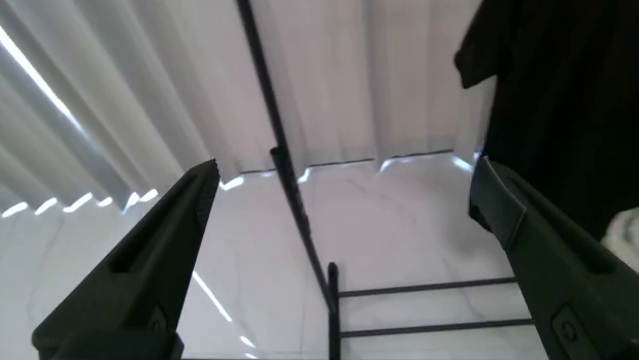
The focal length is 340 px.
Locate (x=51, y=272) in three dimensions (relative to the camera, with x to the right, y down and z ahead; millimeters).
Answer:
(-1208, 417, 1481)

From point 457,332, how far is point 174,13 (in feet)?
4.671

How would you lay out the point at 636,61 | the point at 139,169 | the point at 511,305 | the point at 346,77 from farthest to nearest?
1. the point at 139,169
2. the point at 346,77
3. the point at 511,305
4. the point at 636,61

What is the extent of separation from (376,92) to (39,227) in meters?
1.821

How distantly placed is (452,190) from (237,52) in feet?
3.471

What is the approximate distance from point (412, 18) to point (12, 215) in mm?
2237

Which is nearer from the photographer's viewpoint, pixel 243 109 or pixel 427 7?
pixel 427 7

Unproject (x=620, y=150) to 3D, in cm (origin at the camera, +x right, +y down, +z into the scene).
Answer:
(52.4, -5.2, 57.2)

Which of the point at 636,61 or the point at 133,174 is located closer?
the point at 636,61

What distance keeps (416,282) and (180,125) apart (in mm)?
1188

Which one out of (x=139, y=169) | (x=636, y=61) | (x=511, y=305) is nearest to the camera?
(x=636, y=61)

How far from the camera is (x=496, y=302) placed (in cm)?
109.7

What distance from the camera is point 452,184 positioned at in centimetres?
148.8

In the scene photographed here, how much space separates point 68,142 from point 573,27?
1.807 metres

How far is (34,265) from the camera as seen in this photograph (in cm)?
152.6

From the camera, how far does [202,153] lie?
1601 millimetres

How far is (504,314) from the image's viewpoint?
106.8 cm

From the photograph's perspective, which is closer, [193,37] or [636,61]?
[636,61]

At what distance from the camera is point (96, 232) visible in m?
1.613

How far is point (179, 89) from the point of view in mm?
1342

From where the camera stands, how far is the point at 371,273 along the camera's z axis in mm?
1250

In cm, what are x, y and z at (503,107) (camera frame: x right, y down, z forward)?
(39.2, -15.4, 70.5)

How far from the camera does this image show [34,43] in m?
1.191
